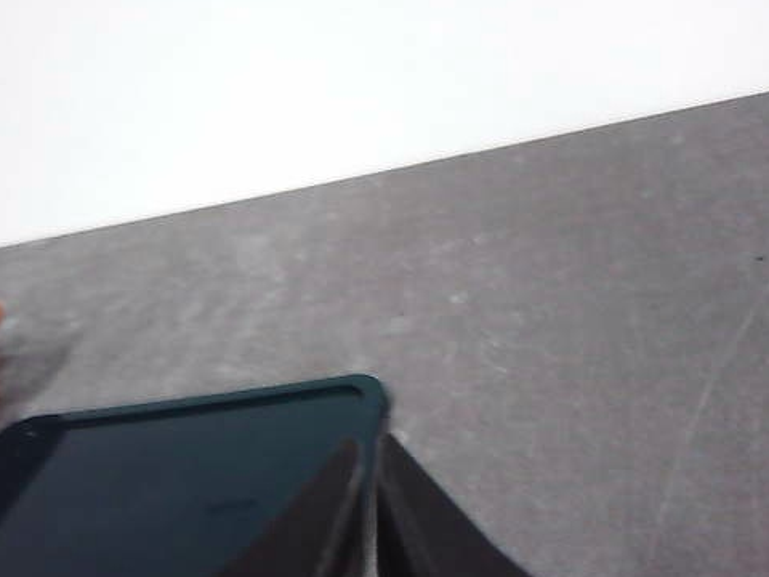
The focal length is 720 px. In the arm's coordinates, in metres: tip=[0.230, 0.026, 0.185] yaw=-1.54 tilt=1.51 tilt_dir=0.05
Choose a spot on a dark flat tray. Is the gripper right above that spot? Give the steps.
Dark flat tray: at (114, 515)
Going straight down, the gripper lands: below the image
Gap right in the image ≈ -0.185 m
Gap up in the image ≈ 0.202 m
Image right, in the arm's axes = (cos(yaw), sin(yaw)) = (cos(-1.54), sin(-1.54)) = (0.031, -1.000)
Image up, in the arm's axes = (-sin(yaw), cos(yaw)) = (1.000, 0.031)
Move = gap right × image right + gap up × image up = -0.185 × (0.031, -1.000) + 0.202 × (1.000, 0.031) = (0.196, 0.191) m
Goal = tip + move = (0.230, 0.026) + (0.196, 0.191) = (0.426, 0.217) m
Length of the move = √(0.196² + 0.191²) = 0.274 m
Lined up (within 0.02 m)? 0.274 ≥ 0.02, so no
